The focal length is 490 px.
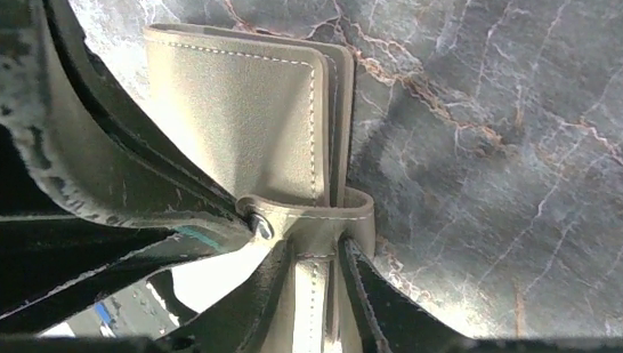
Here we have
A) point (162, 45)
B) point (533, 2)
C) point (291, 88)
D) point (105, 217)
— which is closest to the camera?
point (105, 217)

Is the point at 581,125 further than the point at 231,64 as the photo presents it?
No

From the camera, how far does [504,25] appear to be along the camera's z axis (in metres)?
0.11

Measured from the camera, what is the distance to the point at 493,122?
116mm

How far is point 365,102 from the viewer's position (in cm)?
13.7

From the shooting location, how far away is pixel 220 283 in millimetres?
182

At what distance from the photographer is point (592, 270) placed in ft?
0.37

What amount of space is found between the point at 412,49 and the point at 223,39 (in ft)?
0.17

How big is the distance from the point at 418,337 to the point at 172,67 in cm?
11.5

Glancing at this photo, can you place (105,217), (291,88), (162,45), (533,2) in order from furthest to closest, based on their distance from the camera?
(162,45) → (291,88) → (533,2) → (105,217)

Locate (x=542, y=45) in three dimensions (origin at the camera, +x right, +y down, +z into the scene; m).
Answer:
(0.050, -0.028, 0.105)

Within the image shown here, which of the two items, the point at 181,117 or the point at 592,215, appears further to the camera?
the point at 181,117

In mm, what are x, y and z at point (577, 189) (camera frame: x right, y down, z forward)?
(60, 3, 109)

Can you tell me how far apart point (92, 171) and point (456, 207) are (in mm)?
90

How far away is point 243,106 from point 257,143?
11mm

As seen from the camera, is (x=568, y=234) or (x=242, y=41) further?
(x=242, y=41)

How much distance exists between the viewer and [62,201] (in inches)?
2.61

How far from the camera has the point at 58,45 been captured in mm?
77

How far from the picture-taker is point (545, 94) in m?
0.11

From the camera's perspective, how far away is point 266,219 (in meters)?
0.15

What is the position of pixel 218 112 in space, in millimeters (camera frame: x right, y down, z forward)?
(-28, -19, 150)

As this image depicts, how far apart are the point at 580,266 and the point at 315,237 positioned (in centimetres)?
7.0
